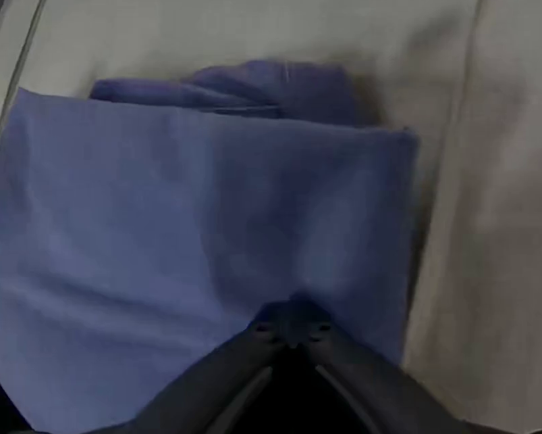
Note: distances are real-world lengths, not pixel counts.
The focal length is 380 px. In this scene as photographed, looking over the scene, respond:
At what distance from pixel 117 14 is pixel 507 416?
285mm

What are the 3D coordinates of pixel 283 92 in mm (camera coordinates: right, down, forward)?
(4, -42, 124)

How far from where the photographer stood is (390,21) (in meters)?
0.104

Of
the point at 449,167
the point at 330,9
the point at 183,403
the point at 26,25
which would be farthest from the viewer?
the point at 26,25

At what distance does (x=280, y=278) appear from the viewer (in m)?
0.117

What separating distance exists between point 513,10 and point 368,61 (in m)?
0.047

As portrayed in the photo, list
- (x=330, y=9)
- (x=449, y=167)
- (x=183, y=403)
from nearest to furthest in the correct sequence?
1. (x=183, y=403)
2. (x=449, y=167)
3. (x=330, y=9)

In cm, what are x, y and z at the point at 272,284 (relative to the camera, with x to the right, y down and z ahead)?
(0.0, 2.1, 11.9)

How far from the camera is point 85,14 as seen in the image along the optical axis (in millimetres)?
260

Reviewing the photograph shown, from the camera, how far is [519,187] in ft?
0.267

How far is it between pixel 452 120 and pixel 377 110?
0.023 metres

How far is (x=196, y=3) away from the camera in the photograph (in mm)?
165

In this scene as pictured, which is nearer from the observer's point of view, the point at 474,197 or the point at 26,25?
the point at 474,197

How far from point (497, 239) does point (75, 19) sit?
0.338m

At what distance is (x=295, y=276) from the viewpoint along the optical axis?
0.377ft

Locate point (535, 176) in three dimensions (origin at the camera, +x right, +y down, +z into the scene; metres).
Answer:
(0.064, -0.007, 0.079)

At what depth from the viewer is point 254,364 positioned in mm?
84

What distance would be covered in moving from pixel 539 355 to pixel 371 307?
4.7cm

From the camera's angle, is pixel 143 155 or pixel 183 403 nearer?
pixel 183 403

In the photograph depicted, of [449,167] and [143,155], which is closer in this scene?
[449,167]

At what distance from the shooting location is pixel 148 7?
19.5 centimetres

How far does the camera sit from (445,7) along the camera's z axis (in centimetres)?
9.3

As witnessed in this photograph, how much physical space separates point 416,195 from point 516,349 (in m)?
0.049
